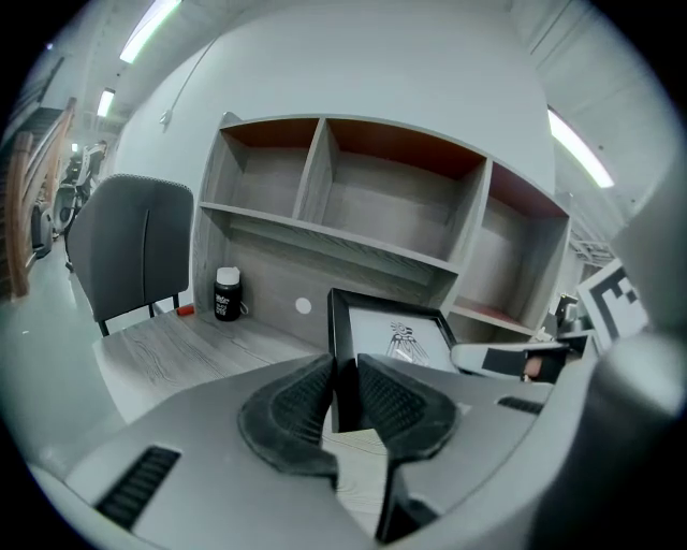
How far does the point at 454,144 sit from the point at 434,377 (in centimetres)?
33.6

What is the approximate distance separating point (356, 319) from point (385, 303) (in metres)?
0.04

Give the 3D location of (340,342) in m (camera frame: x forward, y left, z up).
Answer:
(0.124, 0.002, -0.055)

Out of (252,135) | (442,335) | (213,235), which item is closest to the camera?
(442,335)

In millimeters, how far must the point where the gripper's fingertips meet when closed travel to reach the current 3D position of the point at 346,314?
37

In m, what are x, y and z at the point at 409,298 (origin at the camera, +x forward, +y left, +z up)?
(0.391, -0.169, -0.060)

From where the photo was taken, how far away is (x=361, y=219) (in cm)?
38.0

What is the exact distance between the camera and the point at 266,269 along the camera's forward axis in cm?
46.1

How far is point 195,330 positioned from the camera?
35.0 centimetres

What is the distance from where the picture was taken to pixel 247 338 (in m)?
0.41

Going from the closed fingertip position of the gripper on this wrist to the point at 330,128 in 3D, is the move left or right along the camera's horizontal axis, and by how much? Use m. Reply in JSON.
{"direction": "left", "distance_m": 0.033}

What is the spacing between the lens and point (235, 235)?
46.3 centimetres

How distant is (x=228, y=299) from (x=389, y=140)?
567 mm

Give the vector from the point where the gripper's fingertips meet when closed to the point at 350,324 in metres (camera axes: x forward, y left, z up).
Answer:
(0.028, 0.001, 0.009)

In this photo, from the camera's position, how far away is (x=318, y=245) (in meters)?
0.40

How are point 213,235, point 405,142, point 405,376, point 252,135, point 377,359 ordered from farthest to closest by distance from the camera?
point 213,235 > point 252,135 > point 405,142 > point 377,359 > point 405,376

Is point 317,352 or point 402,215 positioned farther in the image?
point 317,352

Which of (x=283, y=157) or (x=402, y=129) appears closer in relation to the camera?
(x=402, y=129)

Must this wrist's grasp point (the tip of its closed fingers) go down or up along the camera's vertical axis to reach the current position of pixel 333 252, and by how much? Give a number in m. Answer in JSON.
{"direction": "up", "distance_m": 0.106}

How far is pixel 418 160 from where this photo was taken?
29.7cm

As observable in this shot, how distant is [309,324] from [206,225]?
41.9 cm

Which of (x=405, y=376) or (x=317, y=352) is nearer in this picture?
(x=405, y=376)

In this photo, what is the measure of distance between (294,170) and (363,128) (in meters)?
0.23

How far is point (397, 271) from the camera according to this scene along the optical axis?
37.4cm

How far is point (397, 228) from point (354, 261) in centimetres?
13.1

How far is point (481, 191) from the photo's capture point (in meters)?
0.21

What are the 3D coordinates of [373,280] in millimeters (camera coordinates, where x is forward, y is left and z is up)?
(403, -76, -16)
